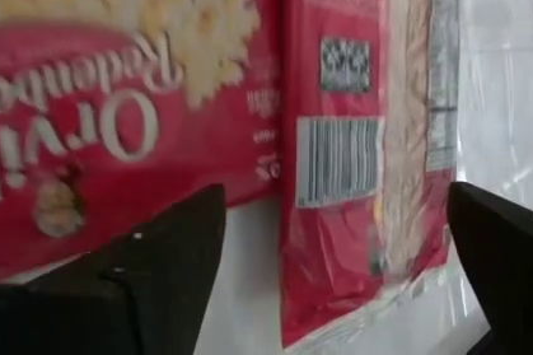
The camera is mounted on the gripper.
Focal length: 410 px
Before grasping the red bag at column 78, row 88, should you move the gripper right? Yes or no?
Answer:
No
